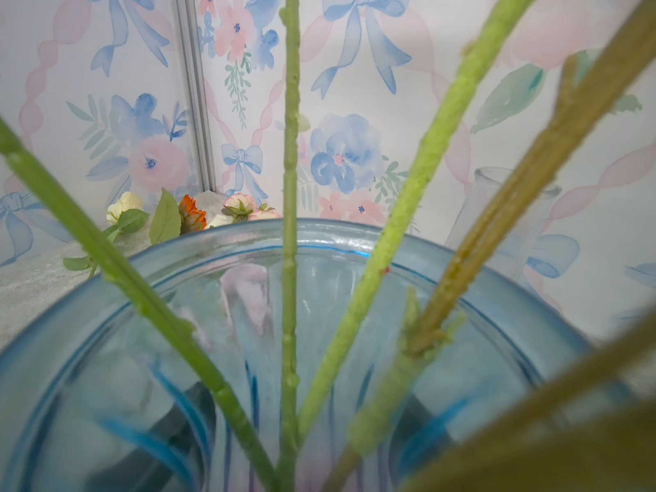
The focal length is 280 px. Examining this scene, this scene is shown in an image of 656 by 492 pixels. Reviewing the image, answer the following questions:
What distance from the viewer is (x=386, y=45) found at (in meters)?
0.429

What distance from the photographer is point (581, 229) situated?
1.322 feet

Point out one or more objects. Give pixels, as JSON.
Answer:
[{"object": "clear glass tube", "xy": [472, 215]}]

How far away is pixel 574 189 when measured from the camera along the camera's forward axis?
0.391m

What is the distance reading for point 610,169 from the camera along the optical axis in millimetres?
370

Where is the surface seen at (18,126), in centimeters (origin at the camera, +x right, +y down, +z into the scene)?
(-50.9, -18.6, 39.6)

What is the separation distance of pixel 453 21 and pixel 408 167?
18.4 cm

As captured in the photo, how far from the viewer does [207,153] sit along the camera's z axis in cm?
70.0

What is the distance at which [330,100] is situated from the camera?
501mm

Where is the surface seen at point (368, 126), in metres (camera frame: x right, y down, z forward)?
(0.066, -0.194, 0.486)

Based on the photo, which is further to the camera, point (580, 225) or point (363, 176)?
point (363, 176)

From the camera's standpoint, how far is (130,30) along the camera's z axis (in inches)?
19.58

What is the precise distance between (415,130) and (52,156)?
24.97 inches

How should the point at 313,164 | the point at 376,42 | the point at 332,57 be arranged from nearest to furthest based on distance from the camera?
the point at 376,42
the point at 332,57
the point at 313,164

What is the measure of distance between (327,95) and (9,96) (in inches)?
20.27

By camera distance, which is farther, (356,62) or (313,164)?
(313,164)

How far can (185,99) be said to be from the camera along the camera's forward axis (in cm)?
63.4

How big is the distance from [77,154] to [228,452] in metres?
0.654
